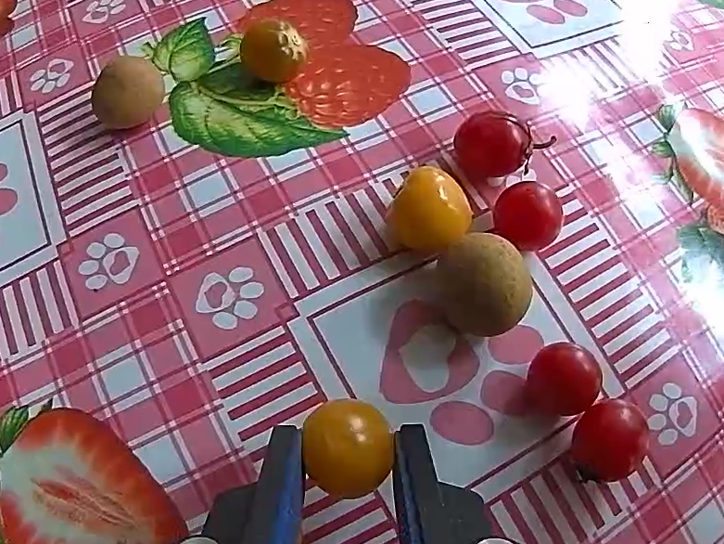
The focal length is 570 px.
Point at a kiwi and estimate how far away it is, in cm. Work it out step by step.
Location: (485, 287)
Opposite edges: (483, 233), (483, 336)
Size in pixels = 336 - 233 = 103 px
Actual size ≈ 2.6 cm
Distance from the camera = focal length × actual size / size in pixels = 570 × 2.6 / 103 = 14.4 cm
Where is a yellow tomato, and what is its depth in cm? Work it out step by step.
Location: (346, 438)
Opposite edges: (348, 400), (348, 497)
Size in pixels = 497 - 400 = 97 px
Actual size ≈ 2.0 cm
Distance from the camera = focal length × actual size / size in pixels = 570 × 2.0 / 97 = 11.8 cm
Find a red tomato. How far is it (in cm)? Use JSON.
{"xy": [563, 380], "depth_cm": 13.9}
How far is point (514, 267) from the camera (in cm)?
13.9
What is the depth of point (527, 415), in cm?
14.9
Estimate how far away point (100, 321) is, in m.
0.155
